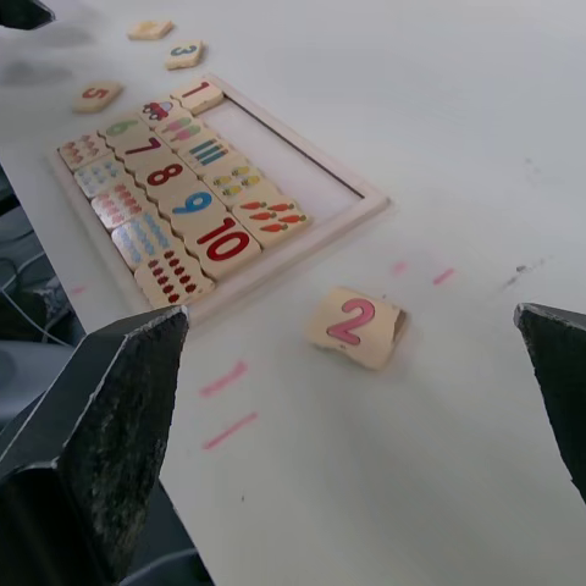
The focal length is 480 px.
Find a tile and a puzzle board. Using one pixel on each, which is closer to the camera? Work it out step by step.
Tile: pixel (357, 324), depth ≈ 19.0 cm
Puzzle board: pixel (329, 194), depth ≈ 24.3 cm
Depths: 19.0 < 24.3
Closer: tile
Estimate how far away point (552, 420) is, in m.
0.089
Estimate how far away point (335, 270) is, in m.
0.213
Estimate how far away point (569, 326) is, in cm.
8.3
